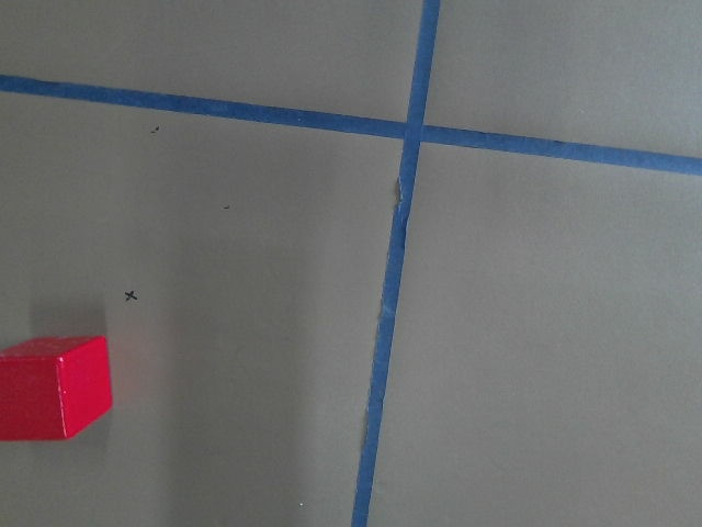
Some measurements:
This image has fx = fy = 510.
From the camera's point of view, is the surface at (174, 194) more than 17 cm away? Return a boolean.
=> True
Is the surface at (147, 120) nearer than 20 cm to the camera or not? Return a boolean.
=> False
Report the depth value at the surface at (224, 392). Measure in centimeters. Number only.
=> 33.3
